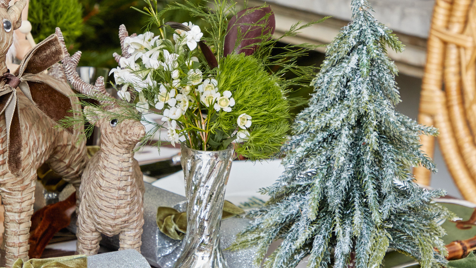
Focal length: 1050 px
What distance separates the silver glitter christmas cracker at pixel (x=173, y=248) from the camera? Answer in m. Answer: I'd say 0.958 metres.
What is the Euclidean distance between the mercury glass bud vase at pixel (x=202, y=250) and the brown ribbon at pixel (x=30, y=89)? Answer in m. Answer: 0.193 metres or so.
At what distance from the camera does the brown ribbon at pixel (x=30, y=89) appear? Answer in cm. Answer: Around 86.4 centimetres.
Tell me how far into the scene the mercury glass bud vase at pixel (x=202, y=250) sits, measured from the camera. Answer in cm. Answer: 86.6 centimetres.
